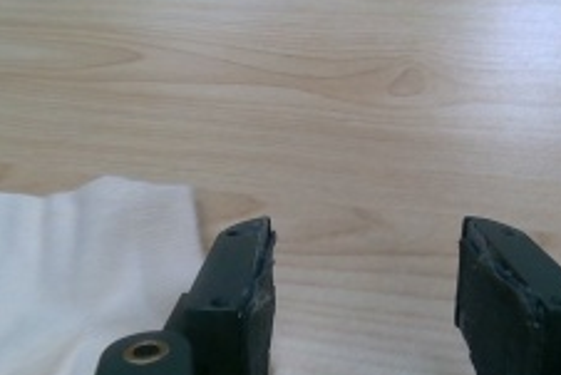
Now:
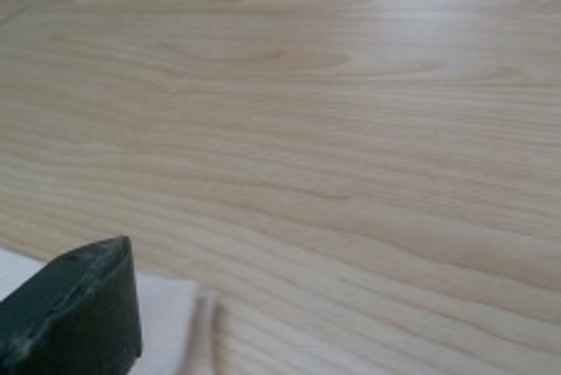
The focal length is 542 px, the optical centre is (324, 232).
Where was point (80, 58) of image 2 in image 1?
out of view
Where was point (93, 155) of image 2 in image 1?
out of view
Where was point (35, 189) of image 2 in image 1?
out of view
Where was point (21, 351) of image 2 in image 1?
on the gripper
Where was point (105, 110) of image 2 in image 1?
out of view
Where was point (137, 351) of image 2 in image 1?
on the gripper
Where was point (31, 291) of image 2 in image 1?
on the gripper
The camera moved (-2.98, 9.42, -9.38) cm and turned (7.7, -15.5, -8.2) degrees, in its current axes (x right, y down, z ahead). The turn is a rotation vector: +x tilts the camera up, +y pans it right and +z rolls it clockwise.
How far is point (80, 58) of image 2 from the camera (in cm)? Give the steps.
Match in image 1: out of view, so can't triangulate
Depth by eye ≈ 36.5 cm
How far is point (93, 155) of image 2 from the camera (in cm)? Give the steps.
Match in image 1: out of view, so can't triangulate
Depth by eye ≈ 27.7 cm
